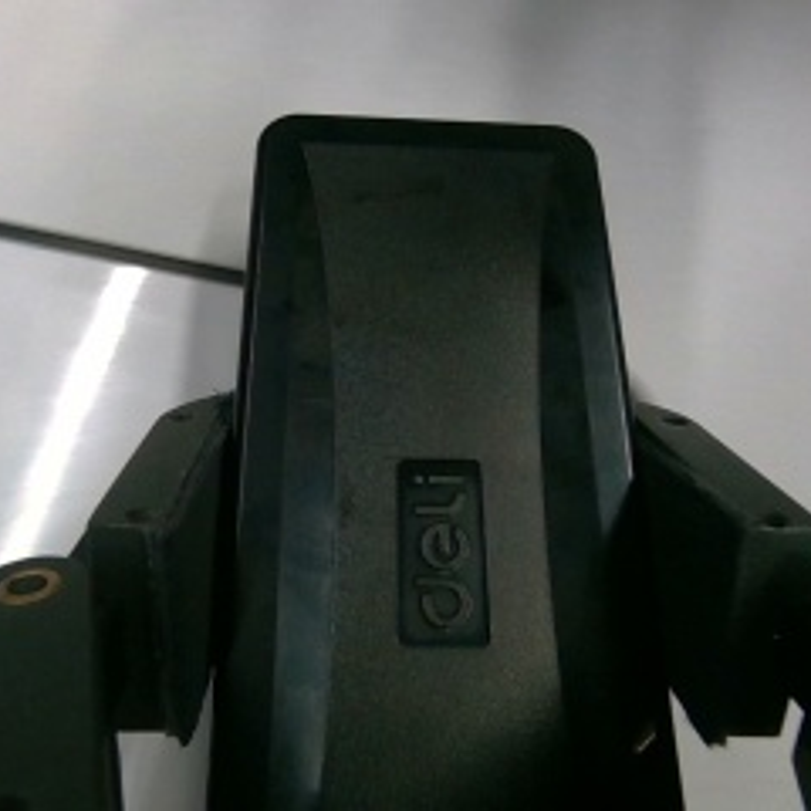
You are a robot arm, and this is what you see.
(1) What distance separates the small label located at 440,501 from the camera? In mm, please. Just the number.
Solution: 79
